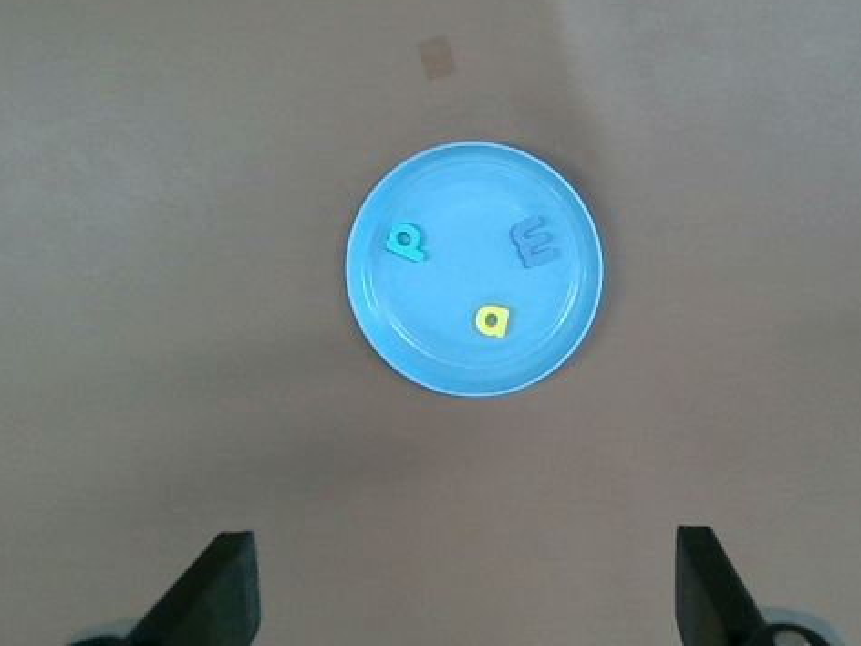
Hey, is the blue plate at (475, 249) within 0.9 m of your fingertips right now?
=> Yes
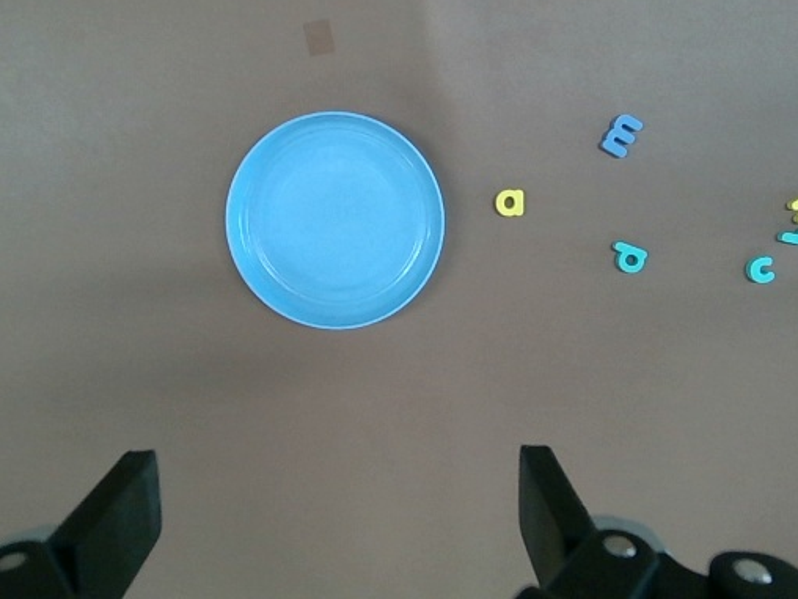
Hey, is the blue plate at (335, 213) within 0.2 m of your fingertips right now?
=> No
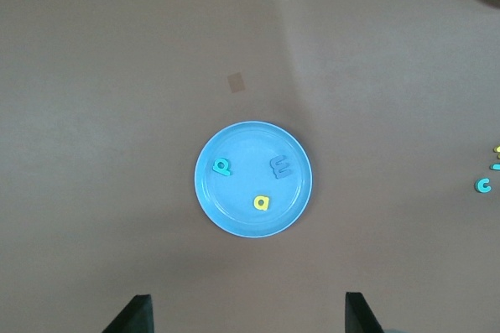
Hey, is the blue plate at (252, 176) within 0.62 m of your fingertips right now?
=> Yes
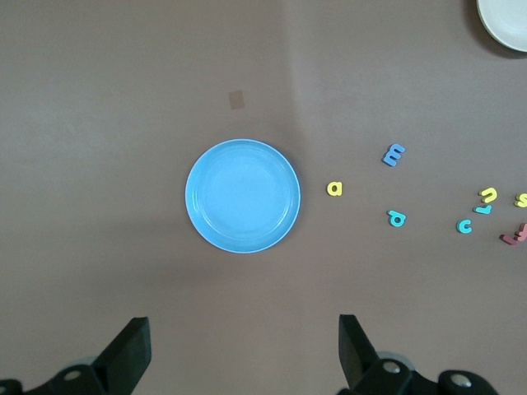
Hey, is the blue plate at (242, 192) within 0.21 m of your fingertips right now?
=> No
